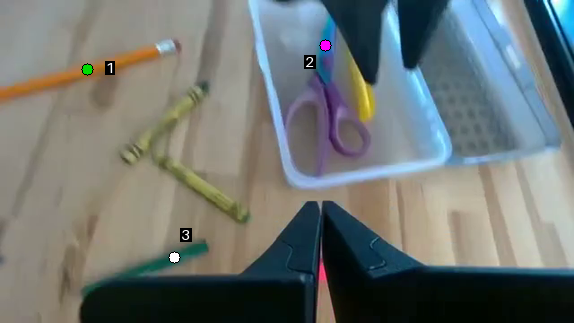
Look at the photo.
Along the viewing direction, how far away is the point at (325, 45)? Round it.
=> 11 in
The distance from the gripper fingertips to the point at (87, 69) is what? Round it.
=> 9 in
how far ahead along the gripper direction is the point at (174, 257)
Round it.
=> 2 in
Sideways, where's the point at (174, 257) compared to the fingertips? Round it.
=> Left: 3 in
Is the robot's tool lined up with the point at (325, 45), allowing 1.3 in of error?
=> No
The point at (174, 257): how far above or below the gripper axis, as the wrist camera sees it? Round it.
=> Down: 3 in
